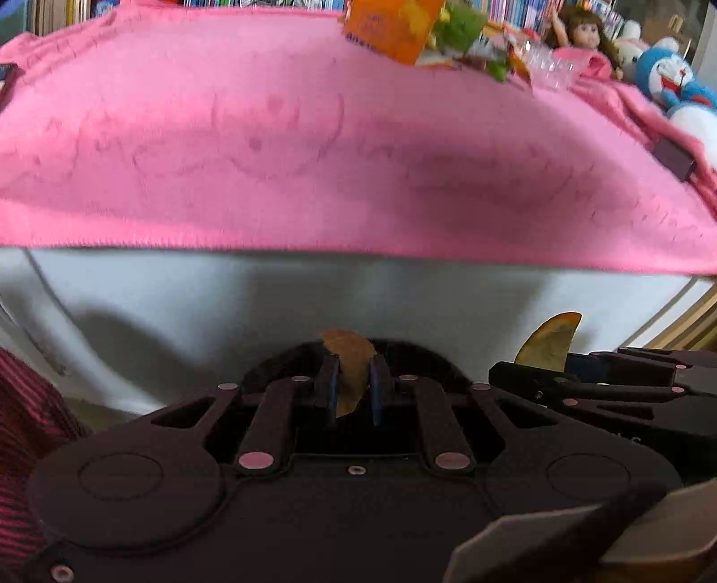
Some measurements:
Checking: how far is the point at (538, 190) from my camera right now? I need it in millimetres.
Roughly 174 millimeters from the viewpoint.
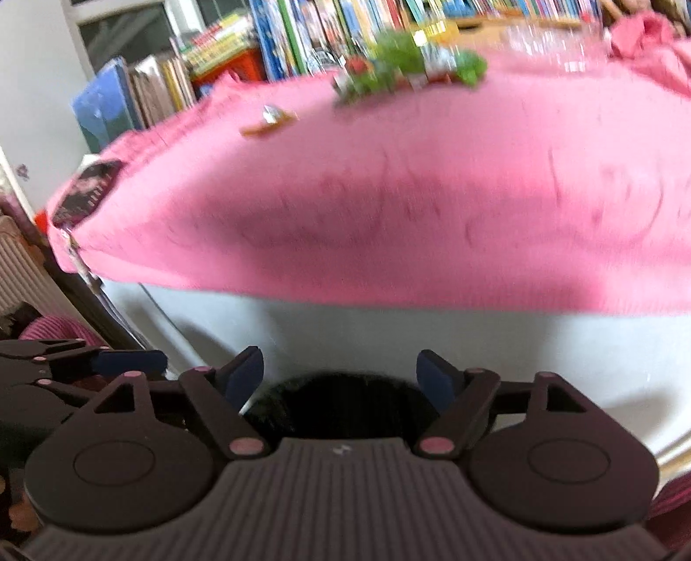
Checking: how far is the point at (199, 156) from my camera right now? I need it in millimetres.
Roughly 338 millimeters from the viewpoint.
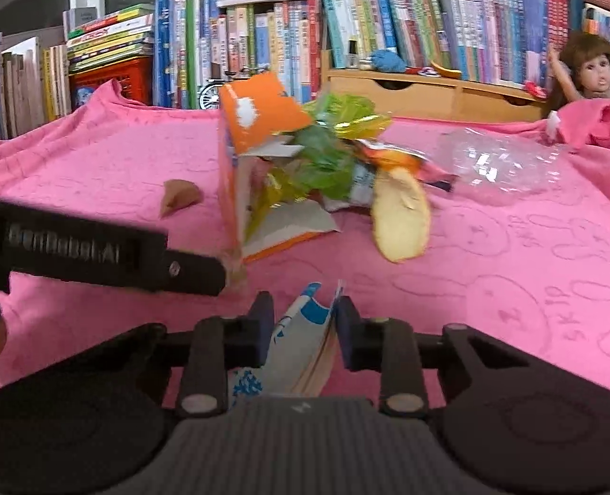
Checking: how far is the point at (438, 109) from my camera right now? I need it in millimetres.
Roughly 586 millimeters from the viewpoint.
